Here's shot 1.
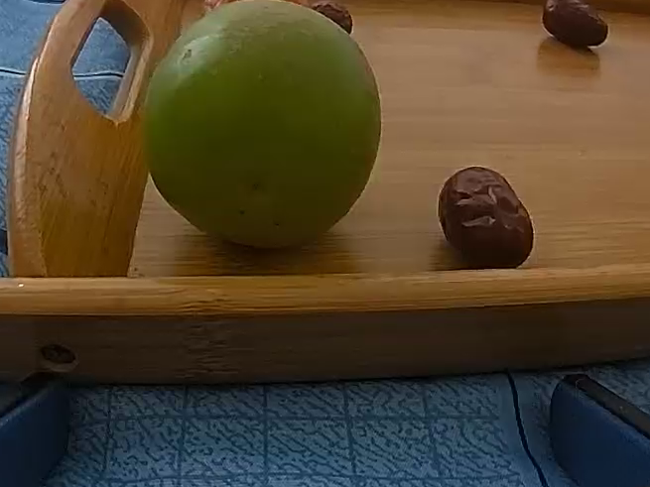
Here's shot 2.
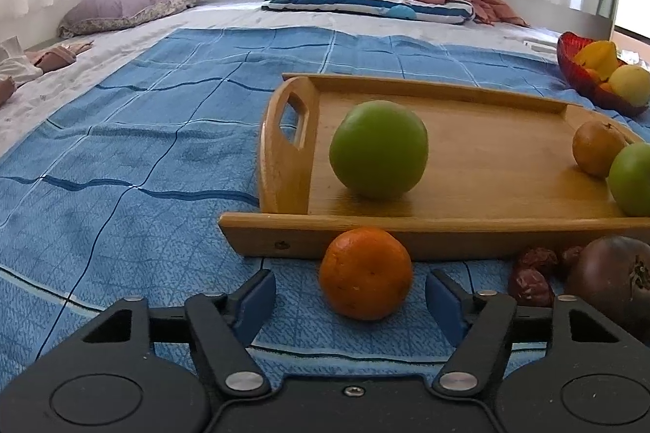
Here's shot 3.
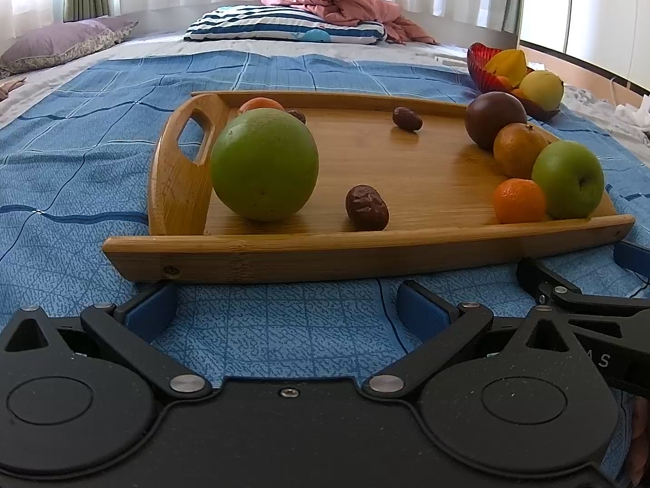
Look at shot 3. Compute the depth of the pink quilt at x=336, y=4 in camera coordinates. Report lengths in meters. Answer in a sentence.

The distance from the camera to the pink quilt at x=336, y=4 is 1.040 m.

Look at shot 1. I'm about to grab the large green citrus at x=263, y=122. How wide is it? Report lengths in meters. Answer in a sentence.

The span of the large green citrus at x=263, y=122 from edge to edge is 0.056 m.

